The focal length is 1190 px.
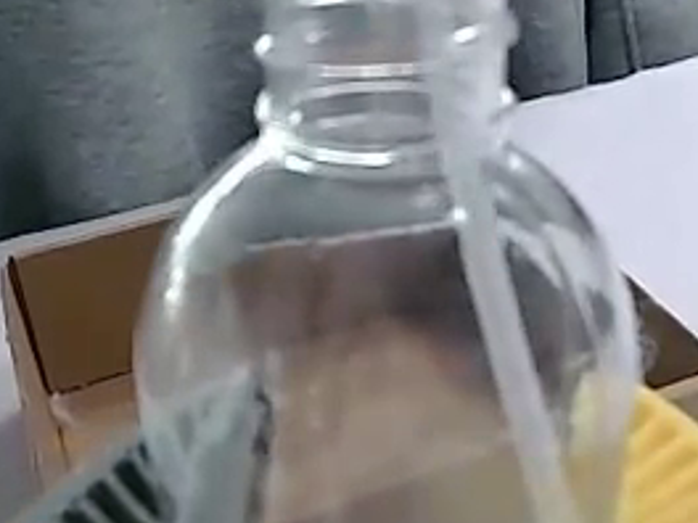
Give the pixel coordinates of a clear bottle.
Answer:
(382, 320)

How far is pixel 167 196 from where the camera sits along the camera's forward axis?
0.542 m

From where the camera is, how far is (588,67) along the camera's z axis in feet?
1.860

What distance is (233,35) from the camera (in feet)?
1.709

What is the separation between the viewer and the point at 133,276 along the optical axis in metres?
0.399

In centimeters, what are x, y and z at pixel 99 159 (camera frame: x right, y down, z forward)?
(-11.1, -4.5, 53.1)

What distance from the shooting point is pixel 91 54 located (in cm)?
50.7

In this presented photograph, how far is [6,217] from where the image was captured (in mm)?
540

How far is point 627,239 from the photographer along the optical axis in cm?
44.1

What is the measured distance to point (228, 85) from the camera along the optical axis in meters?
0.533
